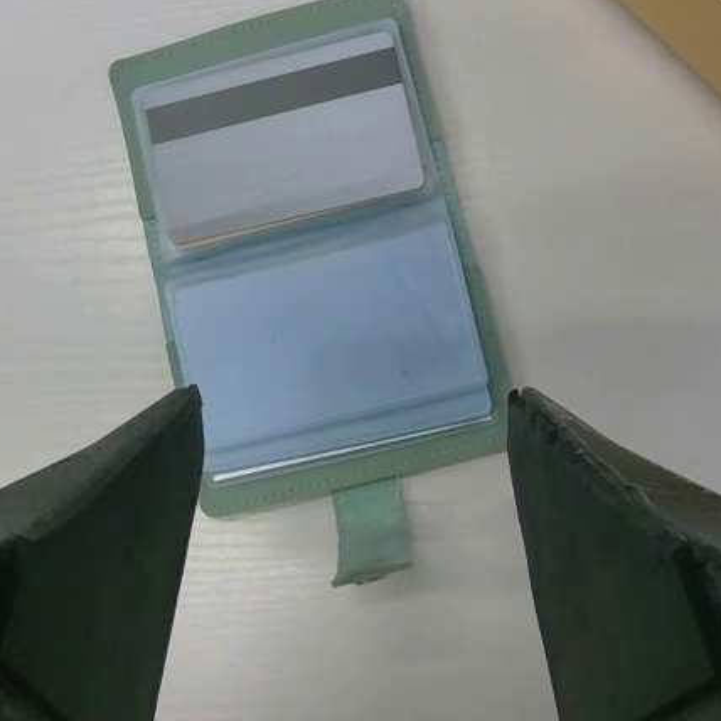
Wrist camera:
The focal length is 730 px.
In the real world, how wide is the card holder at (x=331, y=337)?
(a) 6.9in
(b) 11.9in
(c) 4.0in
(c) 4.0in
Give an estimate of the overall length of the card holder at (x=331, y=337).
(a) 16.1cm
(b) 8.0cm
(a) 16.1cm
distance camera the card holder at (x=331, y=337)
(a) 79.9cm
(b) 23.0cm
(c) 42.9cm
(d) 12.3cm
(b) 23.0cm
